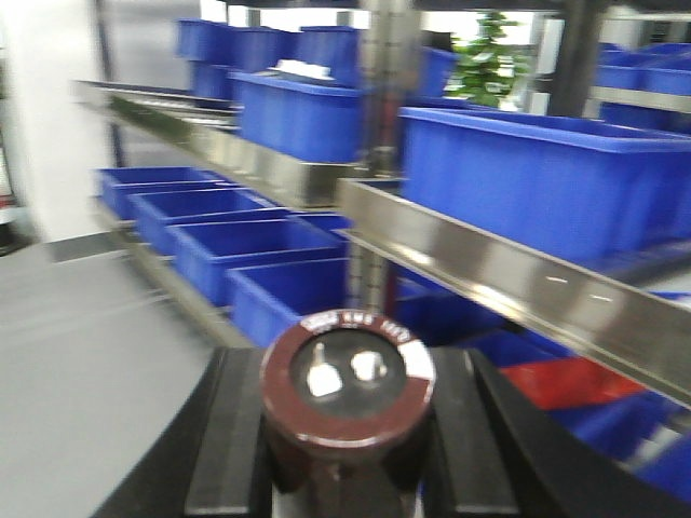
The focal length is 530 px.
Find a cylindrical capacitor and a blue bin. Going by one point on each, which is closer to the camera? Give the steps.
Cylindrical capacitor: at (349, 377), depth ≈ 9.6 cm
Blue bin: at (310, 123), depth ≈ 117.6 cm
Depths: 9.6 < 117.6
Closer to the camera: cylindrical capacitor
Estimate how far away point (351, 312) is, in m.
0.110
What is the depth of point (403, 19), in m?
1.058
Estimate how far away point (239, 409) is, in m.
0.091
